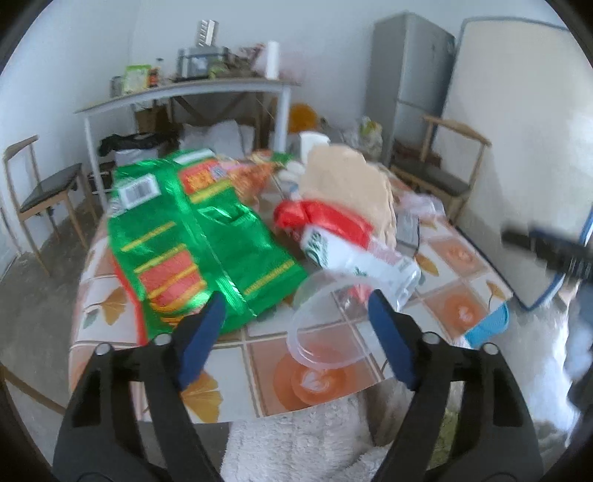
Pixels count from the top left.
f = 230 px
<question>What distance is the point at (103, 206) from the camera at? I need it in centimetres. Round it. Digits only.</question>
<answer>105</answer>
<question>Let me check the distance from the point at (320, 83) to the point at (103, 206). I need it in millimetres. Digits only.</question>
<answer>2145</answer>
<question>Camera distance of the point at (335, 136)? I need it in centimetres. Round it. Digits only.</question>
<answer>150</answer>
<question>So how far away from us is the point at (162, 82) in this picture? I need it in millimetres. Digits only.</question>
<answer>894</answer>
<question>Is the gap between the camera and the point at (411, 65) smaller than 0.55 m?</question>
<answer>no</answer>
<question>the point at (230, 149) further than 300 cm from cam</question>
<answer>no</answer>
